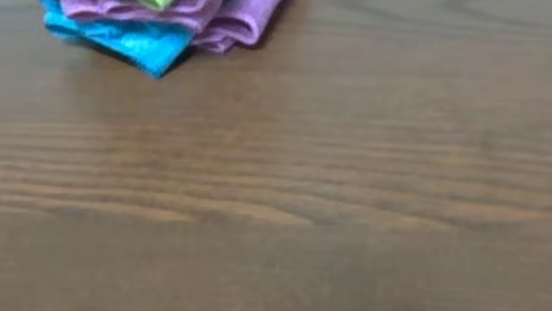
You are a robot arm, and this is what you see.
Quick one: depth of point (251, 153)? Reply in plain English.

It's about 0.370 meters away.

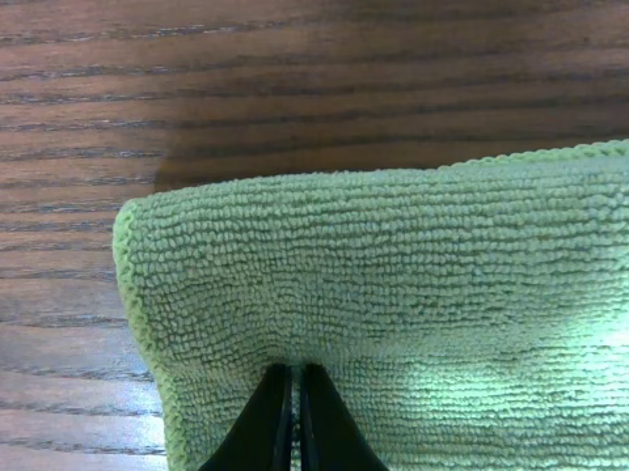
Quick one: depth of point (425, 348)? Reply in plain English.

It's about 0.084 meters away.

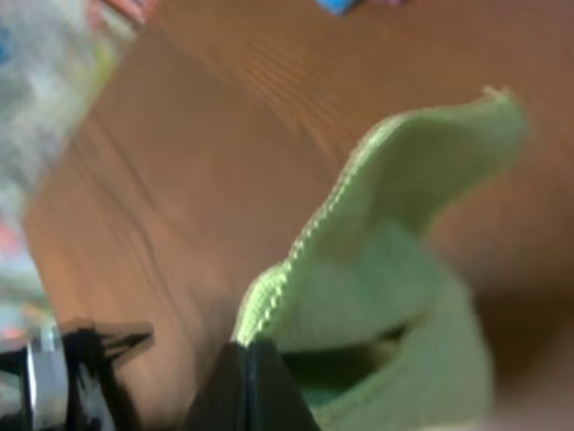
Quick one: depth of point (7, 26)? Reply in plain English.

It's about 0.860 meters away.

